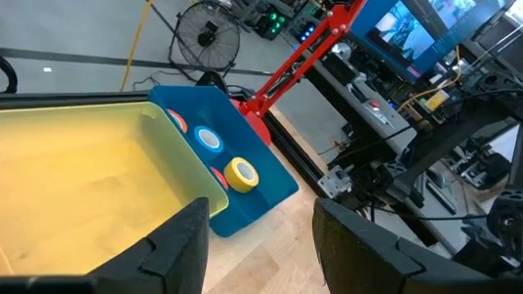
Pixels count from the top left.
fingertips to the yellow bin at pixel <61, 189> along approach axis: 221 mm
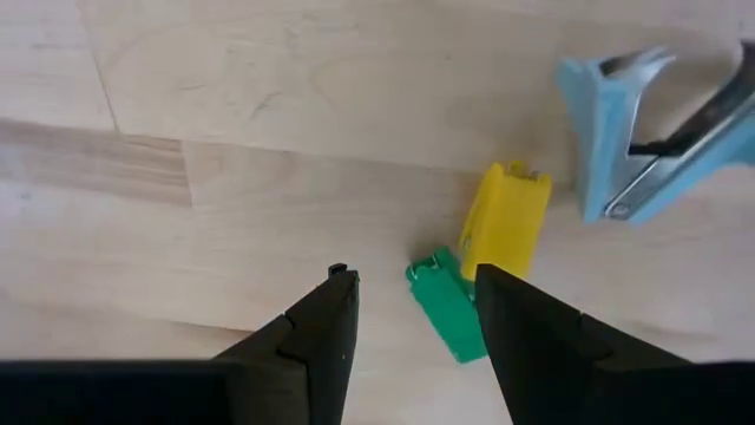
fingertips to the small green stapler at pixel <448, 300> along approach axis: 16 mm
